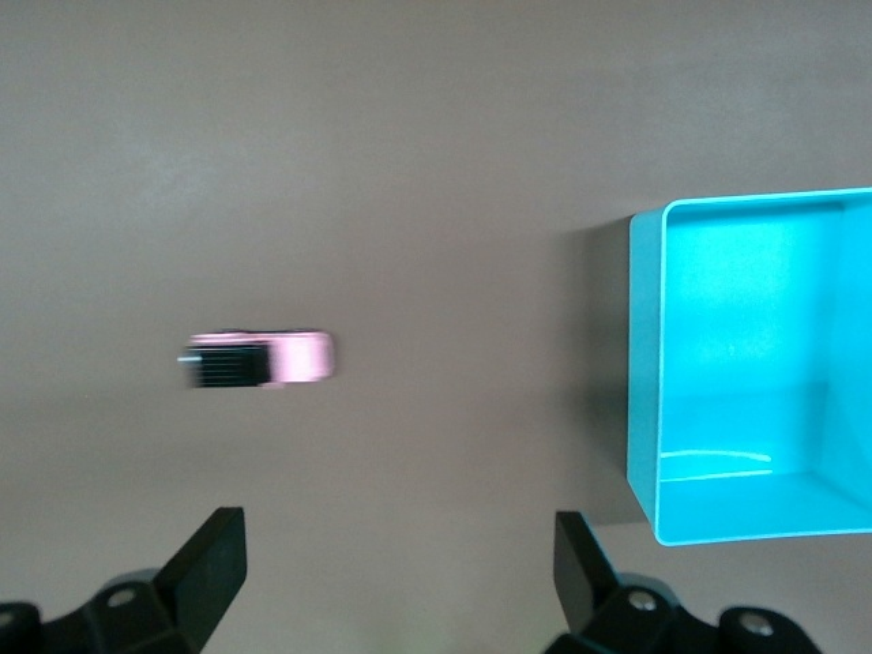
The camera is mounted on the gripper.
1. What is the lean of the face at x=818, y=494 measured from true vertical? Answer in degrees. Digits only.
5
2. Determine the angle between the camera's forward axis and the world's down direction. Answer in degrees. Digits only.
12
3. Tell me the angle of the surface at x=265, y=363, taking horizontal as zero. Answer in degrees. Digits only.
7
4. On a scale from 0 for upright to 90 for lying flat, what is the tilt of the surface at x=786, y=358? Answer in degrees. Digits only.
90
